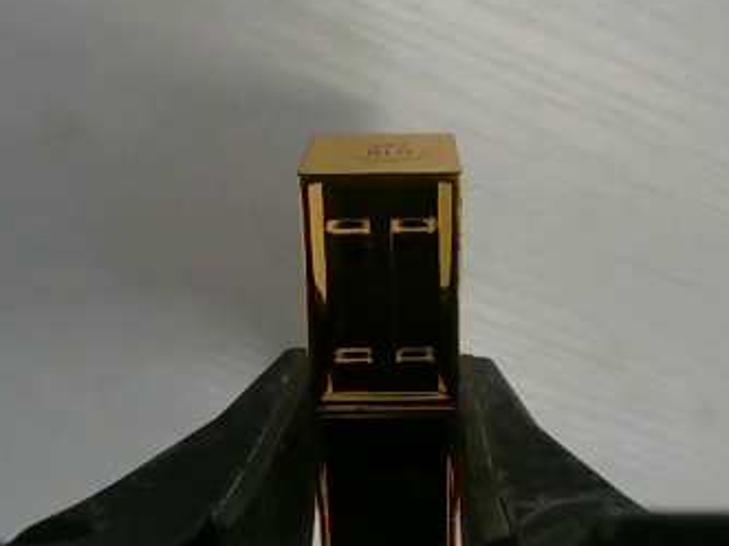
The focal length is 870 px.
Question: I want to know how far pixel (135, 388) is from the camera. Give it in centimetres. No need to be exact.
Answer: Pixel (135, 388) sits about 17 cm away.

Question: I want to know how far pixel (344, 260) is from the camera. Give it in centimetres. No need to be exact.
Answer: Pixel (344, 260) sits about 12 cm away.

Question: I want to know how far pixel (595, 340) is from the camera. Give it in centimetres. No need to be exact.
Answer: Pixel (595, 340) sits about 19 cm away.

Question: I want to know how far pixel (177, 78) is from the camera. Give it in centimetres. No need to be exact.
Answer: Pixel (177, 78) sits about 16 cm away.

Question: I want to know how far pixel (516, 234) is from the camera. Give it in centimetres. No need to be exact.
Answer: Pixel (516, 234) sits about 18 cm away.

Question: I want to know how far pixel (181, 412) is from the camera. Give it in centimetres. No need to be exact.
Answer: Pixel (181, 412) sits about 18 cm away.

